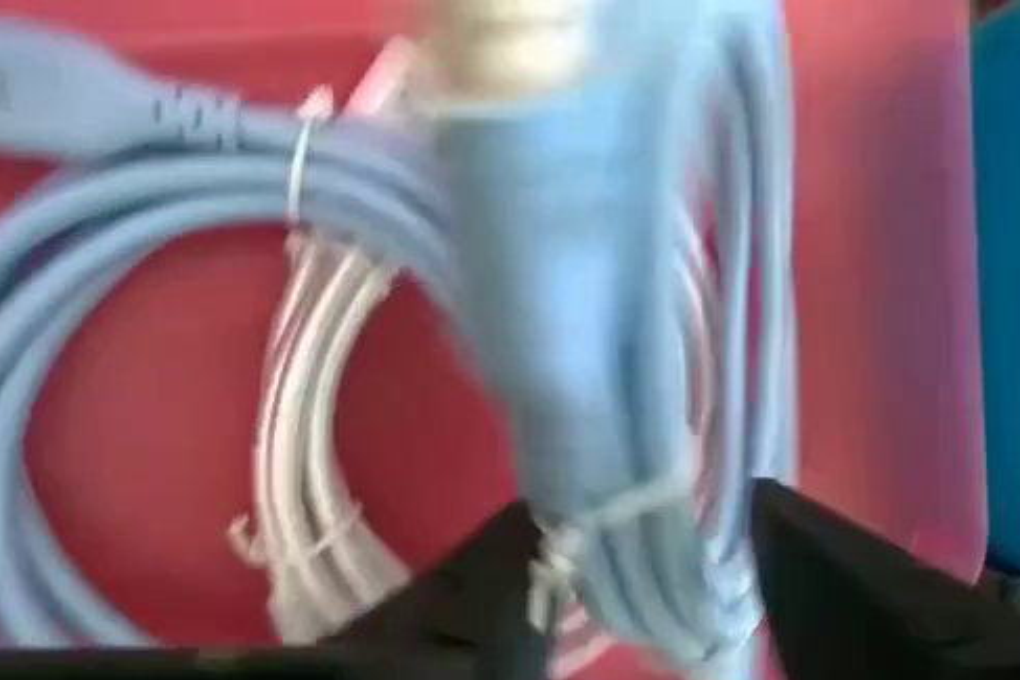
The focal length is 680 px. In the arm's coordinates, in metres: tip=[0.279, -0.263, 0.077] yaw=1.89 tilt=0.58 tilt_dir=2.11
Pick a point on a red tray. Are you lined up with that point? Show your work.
Red tray: pixel (103, 438)
Going straight down, the gripper lands at: (652, 501)
Offset right in the image ≈ -0.076 m
Offset up in the image ≈ 0.002 m
Image right, in the arm's axes = (cos(yaw), sin(yaw)) = (cos(1.89), sin(1.89)) = (-0.314, 0.949)
Image up, in the arm's axes = (-sin(yaw), cos(yaw)) = (-0.949, -0.314)
Move = offset right × image right + offset up × image up = -0.076 × (-0.314, 0.949) + 0.002 × (-0.949, -0.314) = (0.022, -0.073) m
Target = tip + move = (0.279, -0.263) + (0.022, -0.073) = (0.301, -0.336) m
Length of the move = √(0.022² + (-0.073)²) = 0.076 m
Lined up (within 0.02 m)? 0.076 ≥ 0.02, so no
